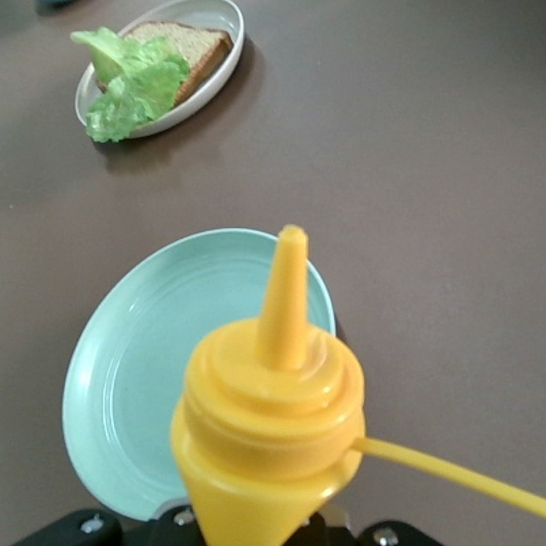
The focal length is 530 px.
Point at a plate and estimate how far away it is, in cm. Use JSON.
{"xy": [200, 284], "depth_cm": 38.6}
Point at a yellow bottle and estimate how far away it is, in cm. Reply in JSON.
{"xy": [266, 423], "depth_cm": 10.3}
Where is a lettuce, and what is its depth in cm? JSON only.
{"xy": [143, 76], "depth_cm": 48.9}
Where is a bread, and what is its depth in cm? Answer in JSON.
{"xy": [204, 46], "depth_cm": 52.2}
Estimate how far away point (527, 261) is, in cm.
31.4
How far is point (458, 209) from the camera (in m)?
0.350
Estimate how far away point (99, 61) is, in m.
0.527
